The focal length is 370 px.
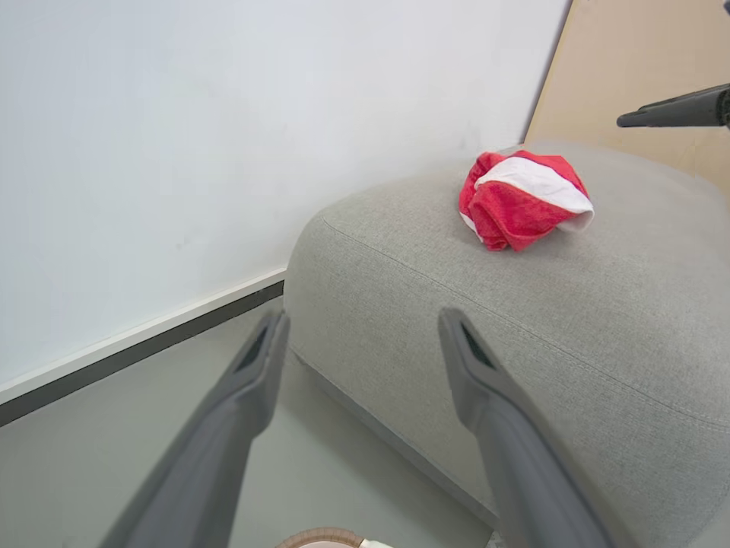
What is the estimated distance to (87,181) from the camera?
0.471 meters

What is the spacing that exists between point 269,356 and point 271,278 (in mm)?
750

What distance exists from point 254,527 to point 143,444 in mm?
209

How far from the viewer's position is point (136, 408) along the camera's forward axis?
1.849 ft

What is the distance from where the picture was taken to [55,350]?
20.72 inches

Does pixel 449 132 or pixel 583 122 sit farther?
pixel 583 122

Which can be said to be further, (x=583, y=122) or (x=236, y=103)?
(x=583, y=122)

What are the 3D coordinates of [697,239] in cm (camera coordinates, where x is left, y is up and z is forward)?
(-45.0, 4.7, 49.6)

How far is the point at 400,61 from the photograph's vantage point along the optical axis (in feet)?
2.694

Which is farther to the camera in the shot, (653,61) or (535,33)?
(535,33)

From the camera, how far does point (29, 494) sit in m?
0.434

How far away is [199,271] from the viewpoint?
669mm

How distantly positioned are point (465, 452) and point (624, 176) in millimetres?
591

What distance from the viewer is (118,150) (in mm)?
484

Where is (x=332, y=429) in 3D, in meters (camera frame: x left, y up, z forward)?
(0.052, -0.255, 0.593)

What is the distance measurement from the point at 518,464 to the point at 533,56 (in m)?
1.607

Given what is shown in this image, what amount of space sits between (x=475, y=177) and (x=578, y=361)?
0.273 meters

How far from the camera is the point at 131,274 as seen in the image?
571 mm

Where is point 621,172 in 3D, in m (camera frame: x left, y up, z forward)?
(-0.481, 0.190, 0.699)

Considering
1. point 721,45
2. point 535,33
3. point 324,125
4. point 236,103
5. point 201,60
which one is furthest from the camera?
point 535,33

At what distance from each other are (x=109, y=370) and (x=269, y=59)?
57.9 centimetres

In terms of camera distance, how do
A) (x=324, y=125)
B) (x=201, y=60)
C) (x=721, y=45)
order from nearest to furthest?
(x=201, y=60)
(x=324, y=125)
(x=721, y=45)

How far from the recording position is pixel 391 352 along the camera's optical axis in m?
0.437
